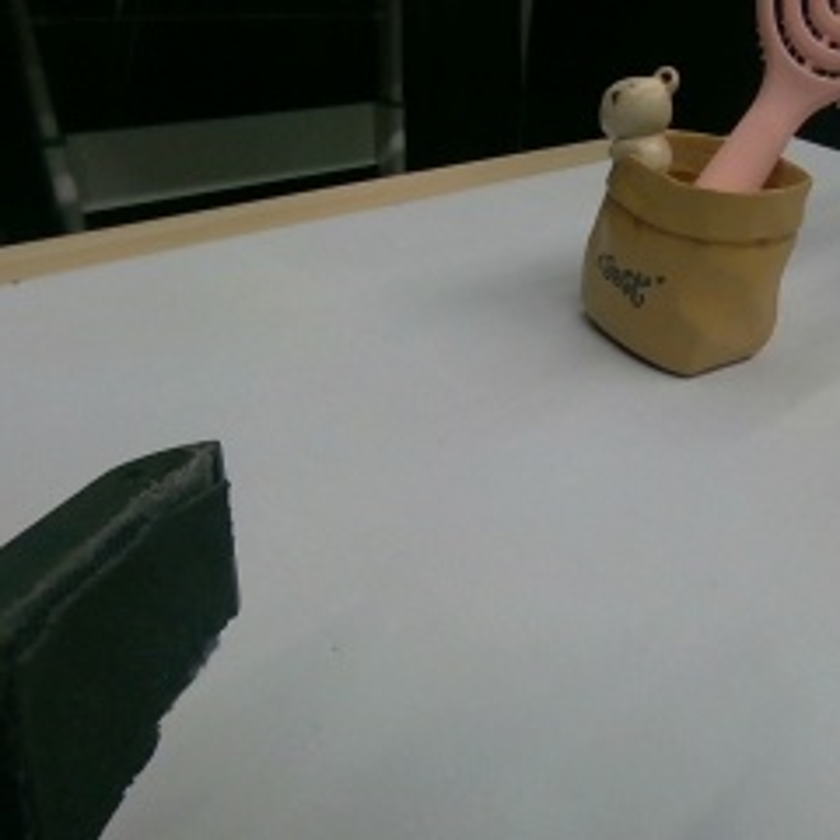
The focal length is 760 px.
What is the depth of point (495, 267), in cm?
38.3
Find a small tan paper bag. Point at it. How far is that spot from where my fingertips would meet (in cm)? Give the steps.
Where the fingertips would meet: pixel (600, 470), depth ≈ 11.4 cm
Small tan paper bag: pixel (687, 243), depth ≈ 27.7 cm
Ahead = object depth − fingertip depth = 27.7 − 11.4 = 16.3 cm
Right of the fingertips ≈ 4.6 cm
Down from the fingertips ≈ -7.2 cm
Straight-line distance = √(ahead² + right² + down²) = √(16.3² + 4.6² + (-7.2)²) = 18.4 cm
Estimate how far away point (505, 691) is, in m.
0.185
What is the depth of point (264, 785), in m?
0.160
